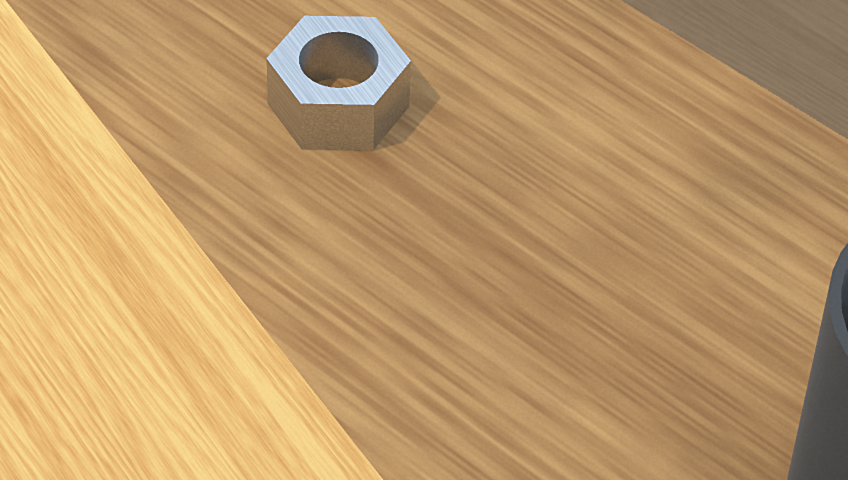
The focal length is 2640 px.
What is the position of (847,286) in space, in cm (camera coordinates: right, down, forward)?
(10.7, 1.2, 66.6)

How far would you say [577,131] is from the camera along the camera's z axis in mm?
824

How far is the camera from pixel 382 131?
817 mm

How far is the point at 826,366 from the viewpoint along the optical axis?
650 millimetres

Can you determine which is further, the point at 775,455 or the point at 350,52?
the point at 350,52

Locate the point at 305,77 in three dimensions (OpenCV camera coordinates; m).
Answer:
(-0.036, -0.050, 0.808)

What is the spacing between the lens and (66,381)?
0.75 m

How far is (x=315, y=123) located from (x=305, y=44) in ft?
0.09

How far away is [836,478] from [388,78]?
0.22m

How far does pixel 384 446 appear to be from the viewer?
0.74 m

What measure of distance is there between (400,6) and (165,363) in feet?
0.54

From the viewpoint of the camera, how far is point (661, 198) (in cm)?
80.7

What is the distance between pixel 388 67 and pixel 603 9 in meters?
0.09

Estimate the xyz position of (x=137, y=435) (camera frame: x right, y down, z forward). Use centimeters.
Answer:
(-8.0, 5.5, 74.0)

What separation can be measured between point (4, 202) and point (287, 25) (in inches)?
4.52

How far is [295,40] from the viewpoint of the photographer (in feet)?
2.69

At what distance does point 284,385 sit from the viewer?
2.473ft

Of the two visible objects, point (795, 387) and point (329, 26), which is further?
point (329, 26)

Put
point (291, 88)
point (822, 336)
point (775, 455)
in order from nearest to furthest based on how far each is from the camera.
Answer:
point (822, 336) < point (775, 455) < point (291, 88)

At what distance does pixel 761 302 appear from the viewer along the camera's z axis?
780mm

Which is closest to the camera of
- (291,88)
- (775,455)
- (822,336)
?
(822,336)

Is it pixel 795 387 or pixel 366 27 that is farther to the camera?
pixel 366 27

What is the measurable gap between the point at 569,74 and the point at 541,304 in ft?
0.32
